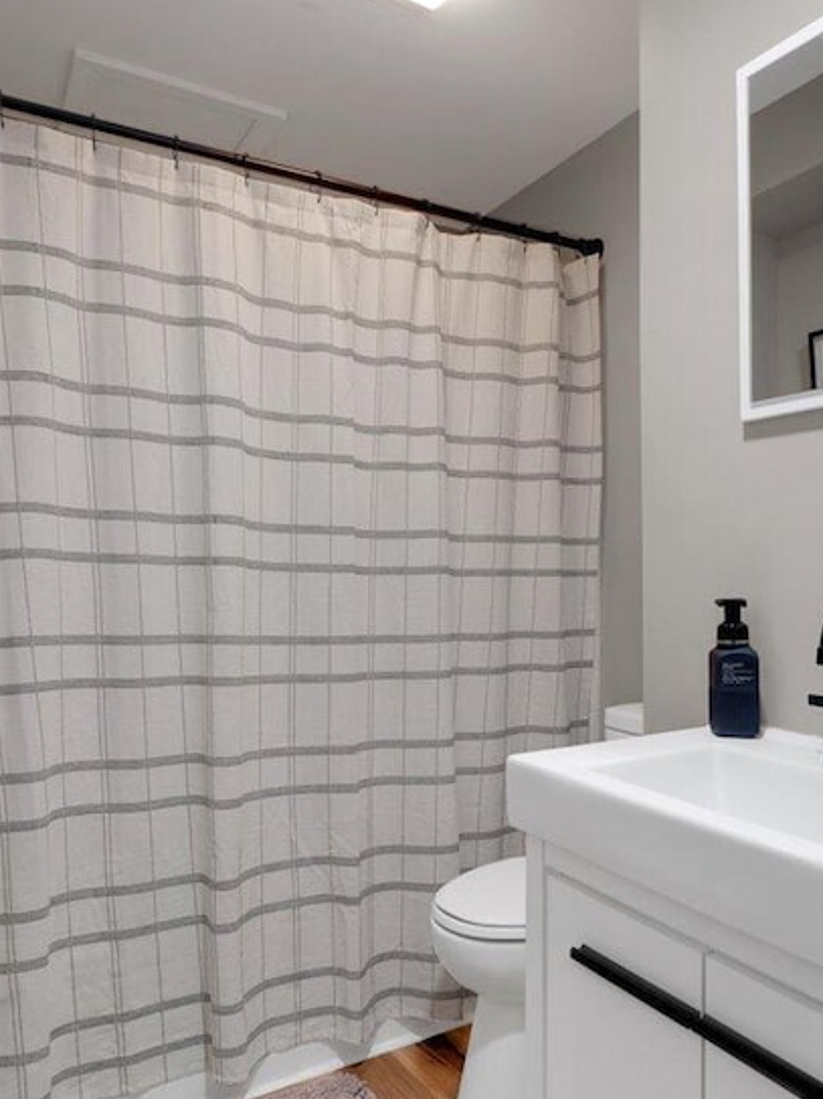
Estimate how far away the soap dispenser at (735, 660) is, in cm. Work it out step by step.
Opposite edges: (735, 598), (735, 739)
True size ≈ 21.4 cm
Size in the image = 739 - 598 = 141 px
Focal length ≈ 870 px
Distance = focal length · true size / size in the image = 870 · 21.4 / 141 = 132.0 cm
